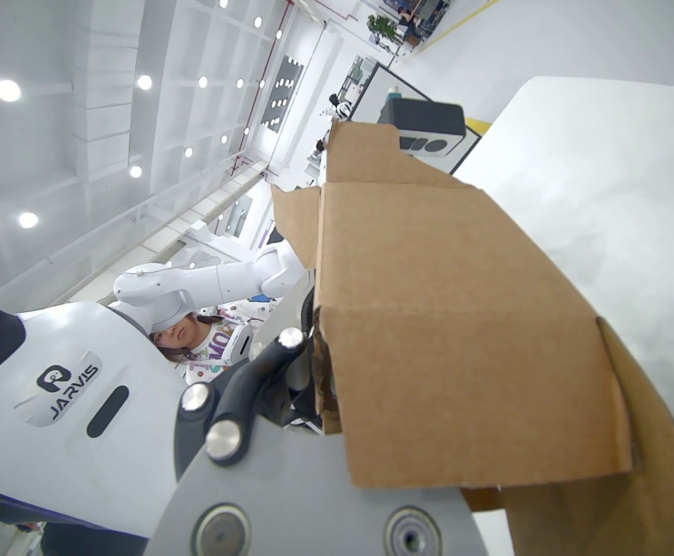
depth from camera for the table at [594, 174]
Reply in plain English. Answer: The table at [594, 174] appears at a camera distance of 0.8 ft.
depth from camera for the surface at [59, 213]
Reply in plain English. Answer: The surface at [59, 213] appears at a camera distance of 11.7 ft.
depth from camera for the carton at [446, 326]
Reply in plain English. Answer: The carton at [446, 326] appears at a camera distance of 0.2 ft.
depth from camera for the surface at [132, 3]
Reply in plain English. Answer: The surface at [132, 3] appears at a camera distance of 9.8 ft.
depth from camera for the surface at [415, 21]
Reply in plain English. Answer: The surface at [415, 21] appears at a camera distance of 11.7 ft.
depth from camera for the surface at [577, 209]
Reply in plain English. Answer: The surface at [577, 209] appears at a camera distance of 0.9 ft.
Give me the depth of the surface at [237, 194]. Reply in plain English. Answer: The picture puts the surface at [237, 194] at a depth of 21.1 ft.
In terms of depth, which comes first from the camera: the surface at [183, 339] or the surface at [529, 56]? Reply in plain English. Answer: Of the surface at [183, 339] and the surface at [529, 56], the shallower in depth is the surface at [183, 339].
